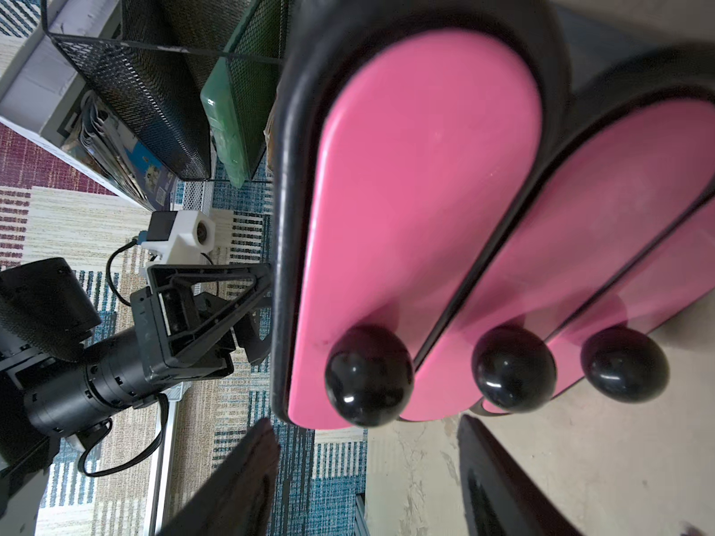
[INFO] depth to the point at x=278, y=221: 3.0 in
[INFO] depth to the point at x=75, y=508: 22.5 in
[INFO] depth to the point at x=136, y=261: 24.1 in
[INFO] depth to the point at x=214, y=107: 12.0 in
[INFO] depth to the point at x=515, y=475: 2.7 in
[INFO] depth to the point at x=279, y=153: 2.5 in
